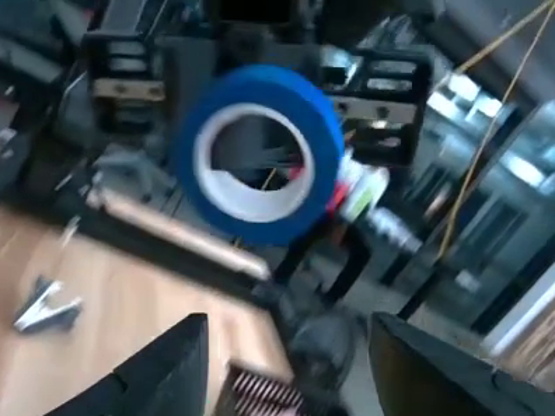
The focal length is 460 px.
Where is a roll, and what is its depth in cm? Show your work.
Position in the image: (266, 217)
Endpoints: (201, 101), (324, 209)
Span in pixels = √((324 − 201)² + (209 − 101)²) = 164 px
Actual span ≈ 5.7 cm
Distance = focal length × actual span / span in pixels = 460 × 5.7 / 164 = 16.0 cm
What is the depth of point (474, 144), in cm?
360.1
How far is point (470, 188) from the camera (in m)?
3.808
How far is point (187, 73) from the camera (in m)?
0.202
